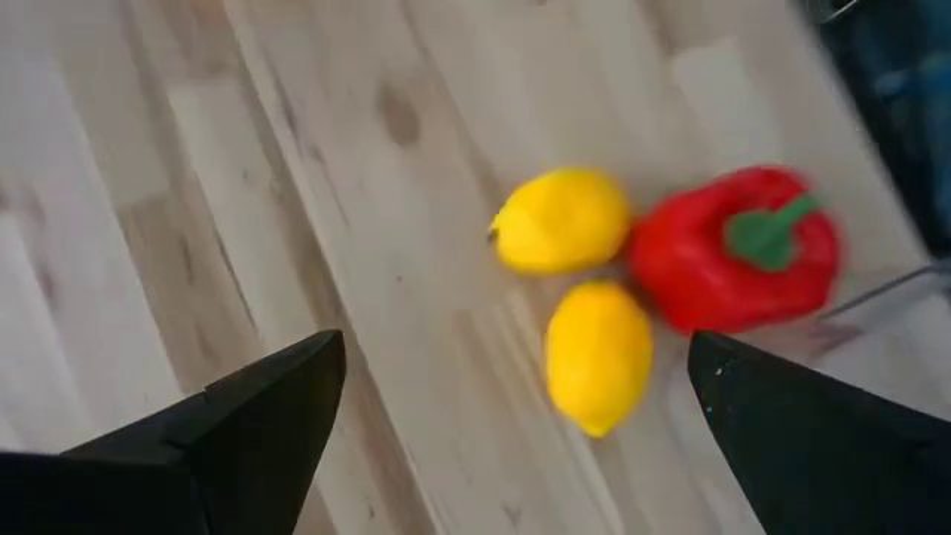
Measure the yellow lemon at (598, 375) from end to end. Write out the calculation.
Real size: about 7.1 cm
Edges: (598, 281), (598, 437)
Size in the image = 437 - 281 = 156 px
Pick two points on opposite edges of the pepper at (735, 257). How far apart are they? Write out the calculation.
Real size: about 6.0 cm
Edges: (706, 186), (763, 323)
Size in the image = sqrt((763 - 706)^2 + (323 - 186)^2) = 148 px
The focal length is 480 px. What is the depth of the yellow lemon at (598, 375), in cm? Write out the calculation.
Distance = focal length * real size / size in the image = 480 * 7.1 / 156 = 21.8 cm
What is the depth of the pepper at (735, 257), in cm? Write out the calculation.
Distance = focal length * real size / size in the image = 480 * 6.0 / 148 = 19.5 cm
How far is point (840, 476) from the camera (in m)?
0.068
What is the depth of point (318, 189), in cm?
25.2
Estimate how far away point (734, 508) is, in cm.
25.5
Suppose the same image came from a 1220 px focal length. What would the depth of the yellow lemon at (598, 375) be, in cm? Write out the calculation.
Distance = focal length * real size / size in the image = 1220 * 7.1 / 156 = 55.5 cm
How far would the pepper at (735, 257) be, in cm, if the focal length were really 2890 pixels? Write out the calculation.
Distance = focal length * real size / size in the image = 2890 * 6.0 / 148 = 117.2 cm
